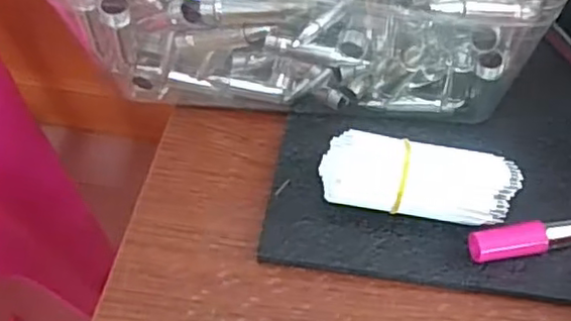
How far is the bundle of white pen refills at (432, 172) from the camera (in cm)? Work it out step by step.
Opposite edges: (320, 162), (515, 196)
Actual size ≈ 11.6 cm
Size in the image = sqrt((515 - 320)^2 + (196 - 162)^2) = 198 px
Focal length ≈ 650 px
Distance = focal length * actual size / size in the image = 650 * 11.6 / 198 = 38.1 cm
